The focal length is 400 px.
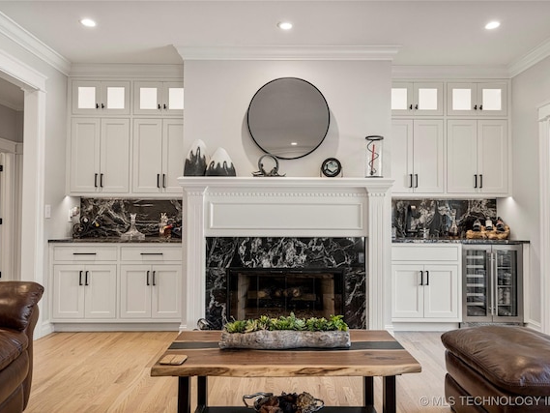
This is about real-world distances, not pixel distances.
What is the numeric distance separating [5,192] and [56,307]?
94.3 inches

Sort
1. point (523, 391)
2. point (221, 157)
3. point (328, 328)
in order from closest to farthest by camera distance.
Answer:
point (523, 391) < point (328, 328) < point (221, 157)

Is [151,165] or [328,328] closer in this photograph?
[328,328]

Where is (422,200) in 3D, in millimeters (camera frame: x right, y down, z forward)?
(1818, -72, 4881)

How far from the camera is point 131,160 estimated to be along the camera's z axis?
4539 millimetres

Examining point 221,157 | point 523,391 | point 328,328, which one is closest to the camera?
point 523,391

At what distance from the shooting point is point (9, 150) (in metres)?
5.60

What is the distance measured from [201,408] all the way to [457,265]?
10.1ft

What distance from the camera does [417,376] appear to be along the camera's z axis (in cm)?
300

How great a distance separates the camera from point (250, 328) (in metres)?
2.11

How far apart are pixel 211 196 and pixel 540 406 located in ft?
9.80

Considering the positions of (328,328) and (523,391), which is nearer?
(523,391)

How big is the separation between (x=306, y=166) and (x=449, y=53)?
74.6 inches

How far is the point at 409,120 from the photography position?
4.51 m

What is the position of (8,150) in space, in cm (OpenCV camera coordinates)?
(-363, -76, 559)

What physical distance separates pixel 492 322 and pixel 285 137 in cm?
291

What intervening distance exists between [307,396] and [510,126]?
13.1 ft

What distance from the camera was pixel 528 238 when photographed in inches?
163

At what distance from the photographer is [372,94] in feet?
13.2

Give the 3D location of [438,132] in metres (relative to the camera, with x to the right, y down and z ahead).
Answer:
(1.86, -0.85, 4.50)

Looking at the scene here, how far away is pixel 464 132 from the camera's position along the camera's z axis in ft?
14.8

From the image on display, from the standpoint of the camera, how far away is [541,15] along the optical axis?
3270 millimetres

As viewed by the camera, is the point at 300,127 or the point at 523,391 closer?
the point at 523,391
